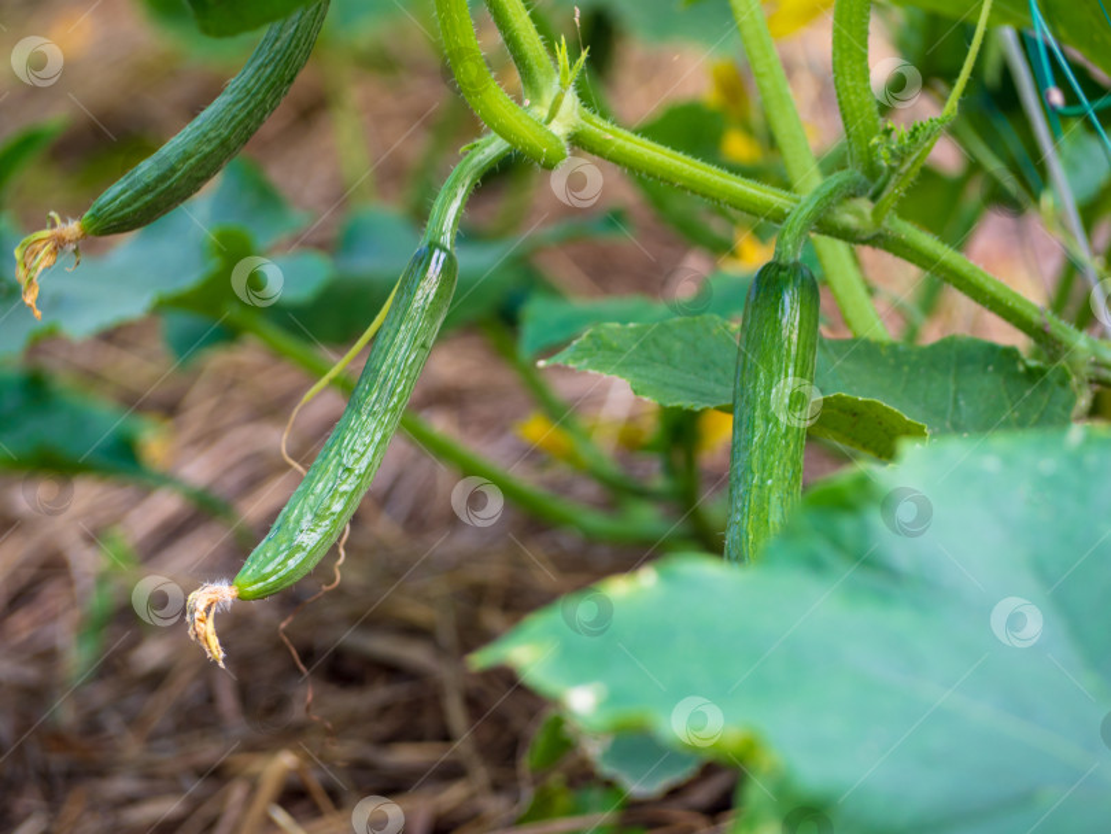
Need to know how long the blurred leaf at (840, 369) is before moving on. No need to be exact. 16 cm
hey which is further back, the hanging cucumber at (361, 413) or the blurred leaf at (840, 369) the blurred leaf
what is distance of the hairy stem at (815, 211) to the camera
No need to be exact. 45 cm
The hanging cucumber at (361, 413): how long? No need to be exact. 15 cm
